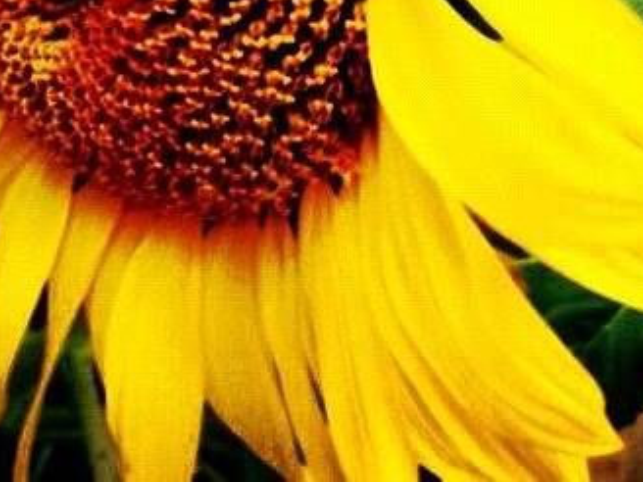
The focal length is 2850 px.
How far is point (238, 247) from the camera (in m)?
0.599
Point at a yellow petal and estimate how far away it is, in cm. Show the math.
Pixel: (465, 334)
Endpoints: (363, 165), (551, 475)
Size in pixels = √((551 − 363)² + (475 − 165)²) = 363 px
Physical size ≈ 6.7 cm
Distance from the camera = focal length × physical size / size in pixels = 2850 × 6.7 / 363 = 52.6 cm
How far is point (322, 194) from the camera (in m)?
0.571
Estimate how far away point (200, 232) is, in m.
0.605
